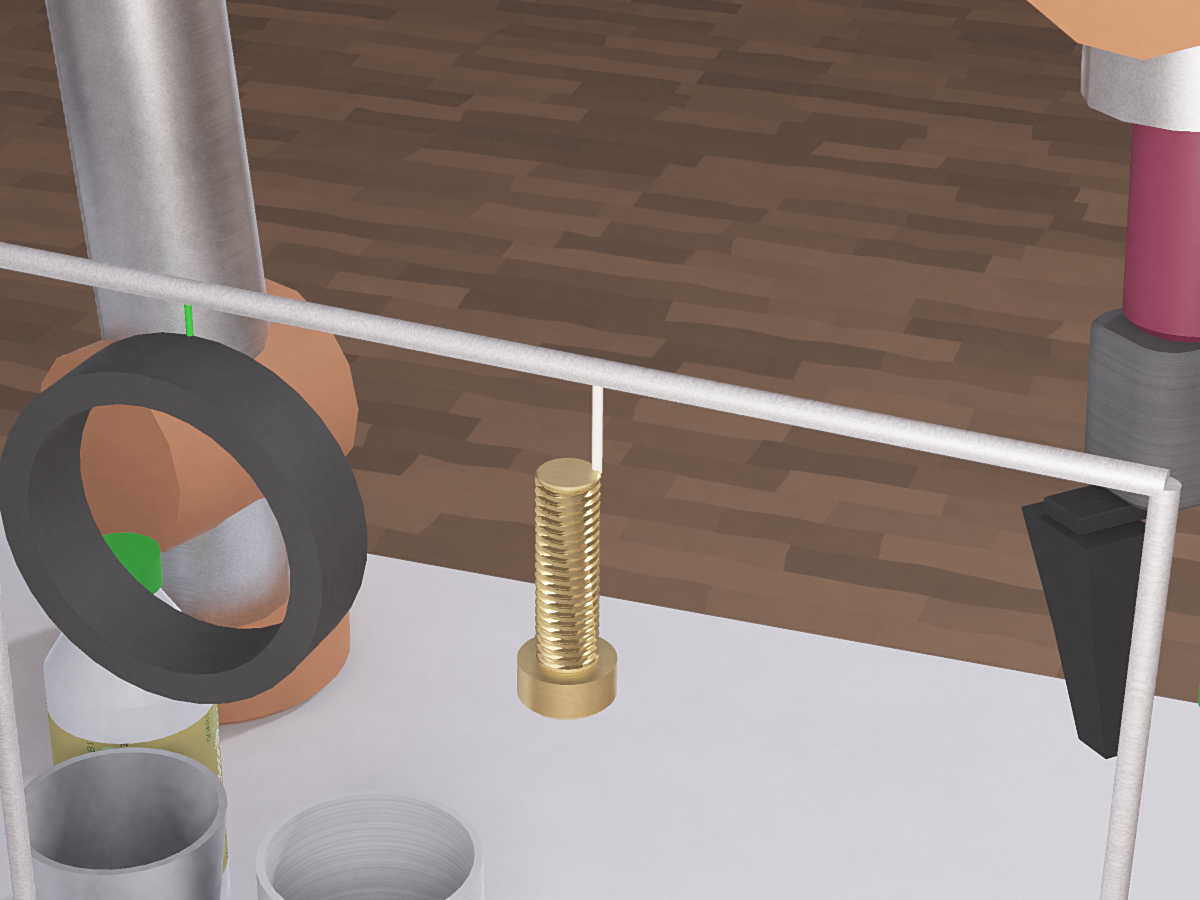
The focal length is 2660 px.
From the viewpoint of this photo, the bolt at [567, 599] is 639 mm away.
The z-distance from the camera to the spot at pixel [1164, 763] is 1136 mm.
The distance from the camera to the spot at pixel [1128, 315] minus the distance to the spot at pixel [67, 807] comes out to -185 mm.
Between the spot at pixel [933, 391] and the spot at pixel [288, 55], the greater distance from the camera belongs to the spot at pixel [288, 55].
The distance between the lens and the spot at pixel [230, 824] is 1091 mm.
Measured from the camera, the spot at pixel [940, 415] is 2768 mm away.
